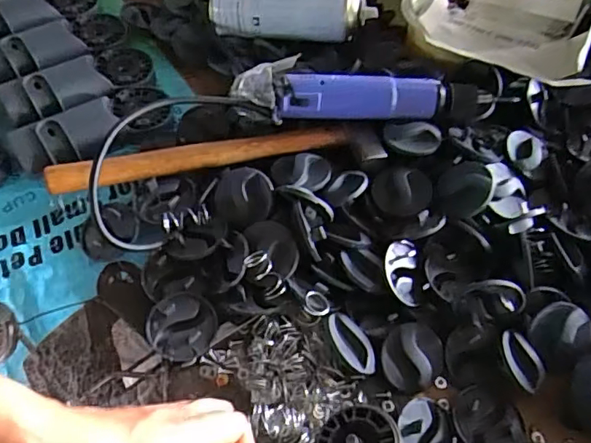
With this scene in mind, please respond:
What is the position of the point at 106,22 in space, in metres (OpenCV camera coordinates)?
(-0.230, -0.244, 0.653)

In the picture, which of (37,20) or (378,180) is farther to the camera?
(37,20)

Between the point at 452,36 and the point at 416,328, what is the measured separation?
0.323m

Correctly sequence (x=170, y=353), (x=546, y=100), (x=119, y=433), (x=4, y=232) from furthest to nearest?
(x=546, y=100)
(x=4, y=232)
(x=170, y=353)
(x=119, y=433)

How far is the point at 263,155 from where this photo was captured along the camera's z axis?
0.527m

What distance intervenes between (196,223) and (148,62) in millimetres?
240

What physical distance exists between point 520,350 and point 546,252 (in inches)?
3.82

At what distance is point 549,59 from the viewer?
56.8cm

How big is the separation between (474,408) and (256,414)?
0.575 ft

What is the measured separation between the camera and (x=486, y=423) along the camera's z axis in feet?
1.423

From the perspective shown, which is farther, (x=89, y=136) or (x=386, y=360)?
(x=89, y=136)

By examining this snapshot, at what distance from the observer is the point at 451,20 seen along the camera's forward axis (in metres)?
0.599

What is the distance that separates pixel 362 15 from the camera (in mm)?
618

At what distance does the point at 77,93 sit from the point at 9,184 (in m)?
0.116

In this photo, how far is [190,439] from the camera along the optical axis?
0.308 meters

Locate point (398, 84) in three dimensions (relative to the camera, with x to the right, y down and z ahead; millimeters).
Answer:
(102, -136, 530)

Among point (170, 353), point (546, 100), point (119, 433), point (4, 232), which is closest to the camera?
point (119, 433)

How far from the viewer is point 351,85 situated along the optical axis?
0.527 meters

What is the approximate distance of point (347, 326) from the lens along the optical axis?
0.450m

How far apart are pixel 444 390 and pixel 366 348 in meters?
0.080

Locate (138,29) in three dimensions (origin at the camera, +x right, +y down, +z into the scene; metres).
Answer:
(-0.191, -0.233, 0.648)

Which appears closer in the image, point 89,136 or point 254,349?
point 254,349

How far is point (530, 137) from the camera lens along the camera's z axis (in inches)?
21.91
